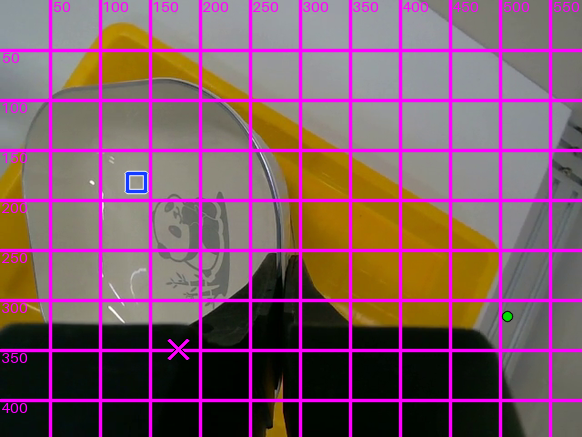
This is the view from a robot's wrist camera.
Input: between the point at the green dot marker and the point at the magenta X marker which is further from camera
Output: The point at the green dot marker.
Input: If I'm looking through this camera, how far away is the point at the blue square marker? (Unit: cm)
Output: 18.7 cm.
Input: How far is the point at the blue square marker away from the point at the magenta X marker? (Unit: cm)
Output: 17.4 cm.
